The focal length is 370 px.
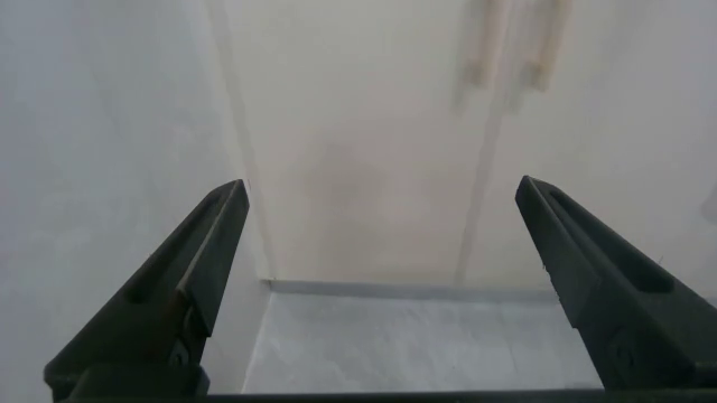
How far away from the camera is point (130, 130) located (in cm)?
39.9

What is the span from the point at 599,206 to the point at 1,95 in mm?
803

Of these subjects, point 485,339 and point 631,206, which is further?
point 485,339

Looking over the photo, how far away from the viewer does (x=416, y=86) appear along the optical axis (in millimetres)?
532

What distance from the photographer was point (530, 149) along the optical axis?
1.920ft

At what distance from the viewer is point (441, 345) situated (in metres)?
0.798

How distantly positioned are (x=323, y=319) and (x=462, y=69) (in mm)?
608

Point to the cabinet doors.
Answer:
[370,133]

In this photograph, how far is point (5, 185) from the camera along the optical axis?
274 mm

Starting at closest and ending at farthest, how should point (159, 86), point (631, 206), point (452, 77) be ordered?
point (159, 86), point (452, 77), point (631, 206)

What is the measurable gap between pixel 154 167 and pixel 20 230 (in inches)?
6.61

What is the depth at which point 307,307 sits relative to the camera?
87.1 cm

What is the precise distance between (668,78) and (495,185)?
0.278m

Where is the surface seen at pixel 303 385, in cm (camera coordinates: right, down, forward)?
(-10.8, 35.6, 73.2)

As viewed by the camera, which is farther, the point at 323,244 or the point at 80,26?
the point at 323,244

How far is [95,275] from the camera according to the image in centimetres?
36.1

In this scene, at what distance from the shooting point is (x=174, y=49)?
1.506 ft

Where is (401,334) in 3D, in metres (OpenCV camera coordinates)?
(0.101, 0.281, 0.818)
